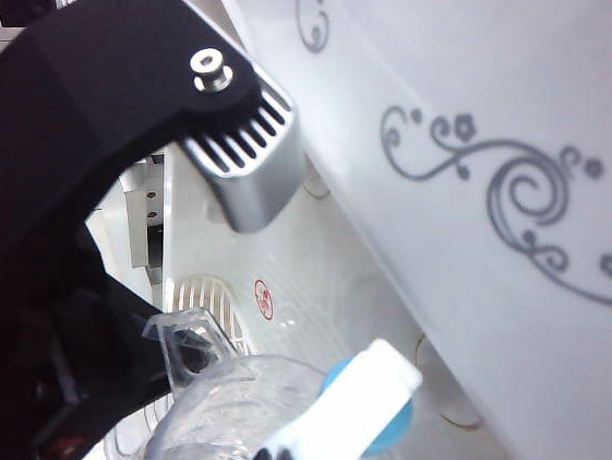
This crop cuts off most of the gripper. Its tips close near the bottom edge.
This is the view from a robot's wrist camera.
How much left-right adjustment before the fingers are lined up with the vertical switch near 343,420? (Unit: centimetres) Tell me briefly. Answer: Around 1.4cm to the right.
